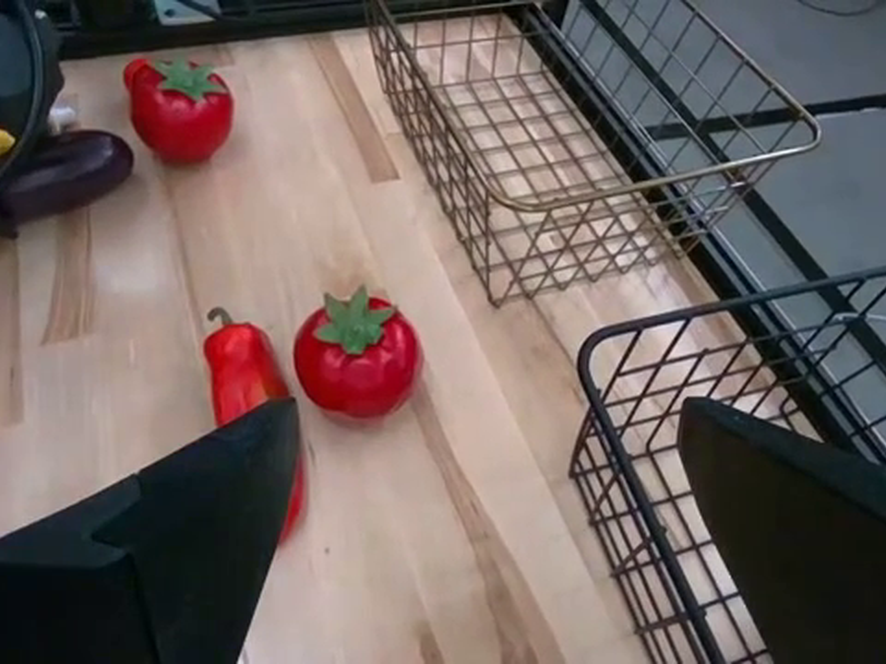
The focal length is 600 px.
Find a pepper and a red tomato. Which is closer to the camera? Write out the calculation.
Pepper: pixel (239, 353), depth ≈ 32.8 cm
Red tomato: pixel (181, 100), depth ≈ 40.3 cm
Depths: 32.8 < 40.3
Closer to the camera: pepper
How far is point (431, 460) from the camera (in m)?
0.343
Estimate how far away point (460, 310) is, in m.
0.403
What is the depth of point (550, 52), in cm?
55.9
